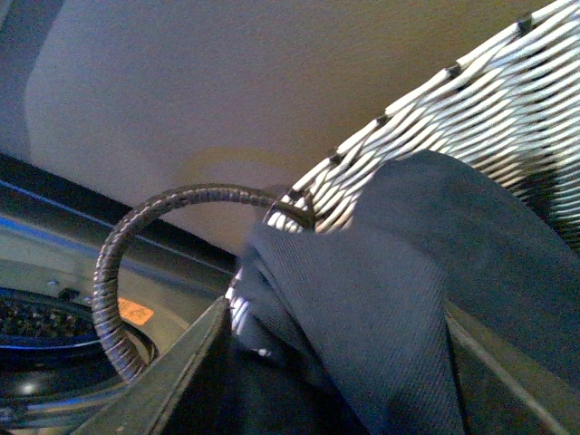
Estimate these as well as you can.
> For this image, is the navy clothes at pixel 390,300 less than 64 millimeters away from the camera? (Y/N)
N
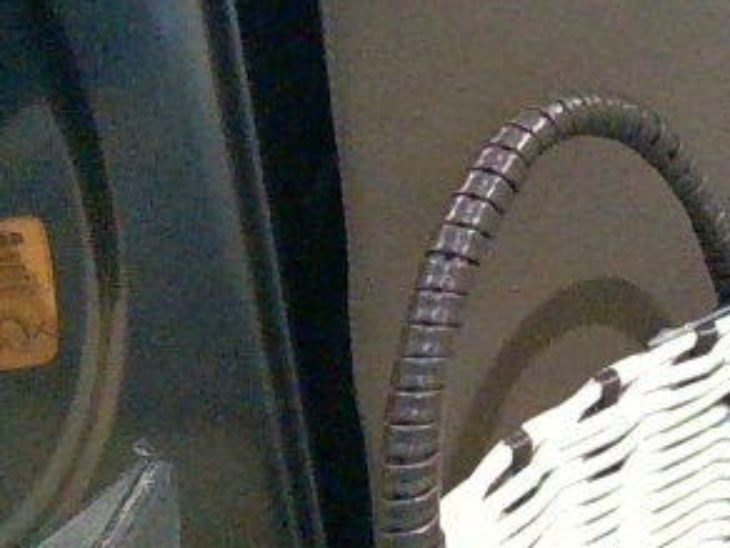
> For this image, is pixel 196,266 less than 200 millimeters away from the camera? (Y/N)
N
